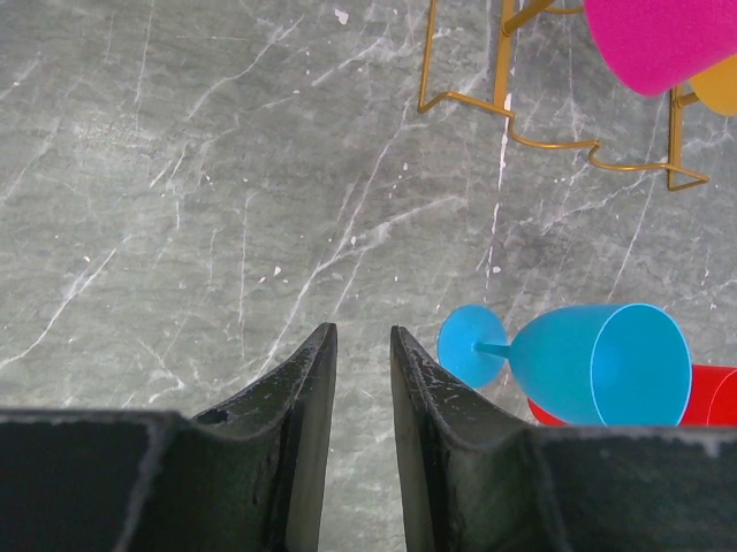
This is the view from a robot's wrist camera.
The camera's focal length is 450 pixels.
Question: Quick sanity check: the point at (324, 201) more than 31 inches out from the camera?
Answer: Nope.

Question: What's the camera's distance to the point at (356, 153)?
Answer: About 14.7 inches.

Question: Which is the more faraway one, the point at (667, 238) or the point at (247, 211)?
Answer: The point at (667, 238) is deeper.

Question: what depth is the point at (365, 346) at
Answer: I'd say 14.4 inches.

